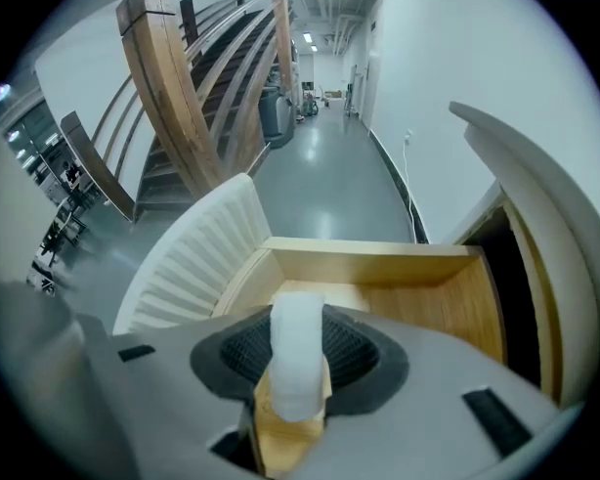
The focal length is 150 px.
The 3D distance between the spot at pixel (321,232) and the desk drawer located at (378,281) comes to 71.4 cm.
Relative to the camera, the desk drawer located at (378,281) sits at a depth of 19.7 cm.
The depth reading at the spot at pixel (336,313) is 9.1 cm.
